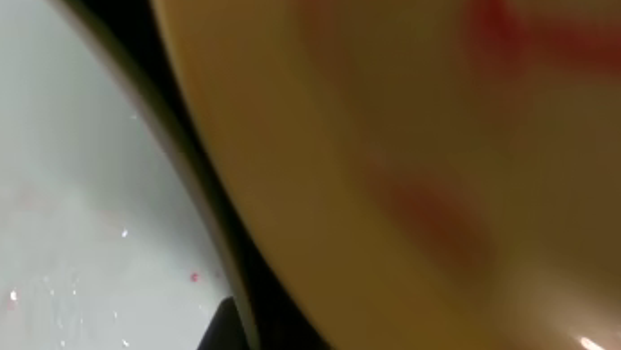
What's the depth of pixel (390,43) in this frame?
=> I'd estimate 8.6 centimeters.
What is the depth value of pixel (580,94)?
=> 8.4 centimeters, roughly.
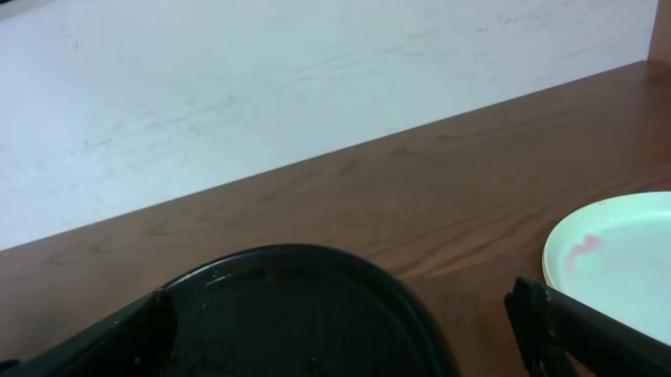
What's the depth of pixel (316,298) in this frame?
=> I'd estimate 32.3 centimeters.
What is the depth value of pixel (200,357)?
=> 30.5 centimeters, roughly.
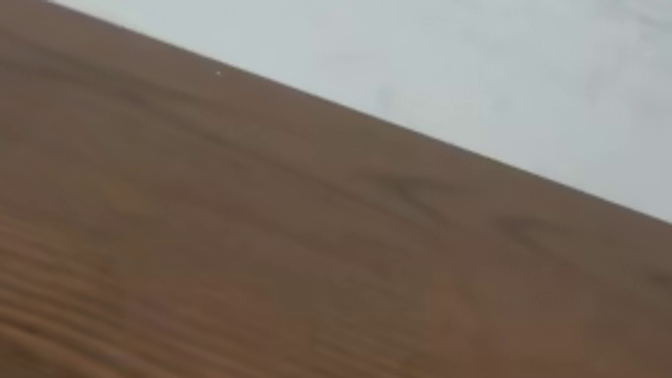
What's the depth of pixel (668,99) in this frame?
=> I'd estimate 55.6 centimeters.
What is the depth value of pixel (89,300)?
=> 35.8 centimeters, roughly.
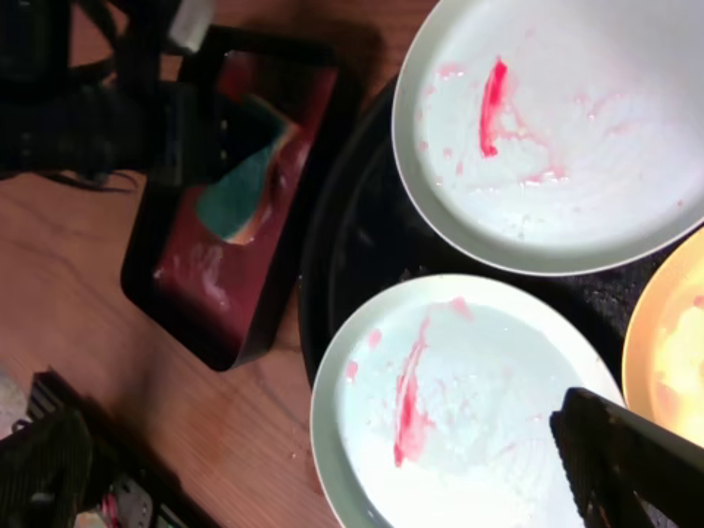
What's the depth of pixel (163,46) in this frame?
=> I'd estimate 29.2 centimeters.
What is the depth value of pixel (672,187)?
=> 25.0 centimeters, roughly.
